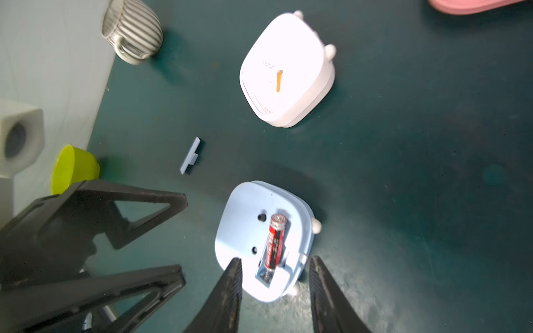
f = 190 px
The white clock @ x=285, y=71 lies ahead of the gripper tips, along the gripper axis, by 15 centimetres.
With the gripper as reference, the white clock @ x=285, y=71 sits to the right.
